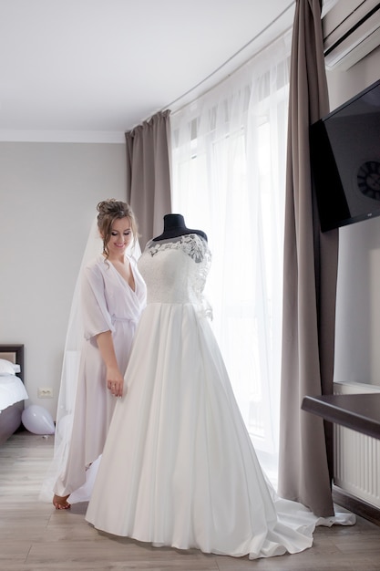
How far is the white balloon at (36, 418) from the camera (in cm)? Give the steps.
Endpoints: (21, 422), (54, 422)
Physical span ~ 27.0 cm
Span in the image = 54 - 21 = 33 px
Focal length ~ 620 px
Depth = focal length * physical span / span in the image = 620 * 27.0 / 33 = 507.3 cm
